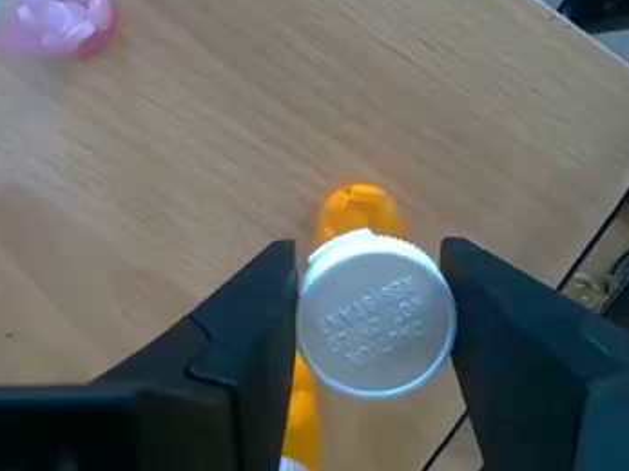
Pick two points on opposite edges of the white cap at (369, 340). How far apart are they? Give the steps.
True span ≈ 2.7 cm
Edge pixels: (354, 395), (398, 240)
Apparent span = √((398 - 354)² + (395 - 240)²) = 161 px
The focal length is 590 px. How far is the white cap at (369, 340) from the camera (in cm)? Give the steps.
Distance from the camera = focal length · true span / apparent span = 590 · 2.7 / 161 = 9.9 cm
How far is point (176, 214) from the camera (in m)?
0.16
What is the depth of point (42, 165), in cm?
15.5
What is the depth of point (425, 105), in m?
0.15
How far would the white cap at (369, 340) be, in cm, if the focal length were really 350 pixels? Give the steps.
Distance from the camera = focal length · true span / apparent span = 350 · 2.7 / 161 = 5.9 cm
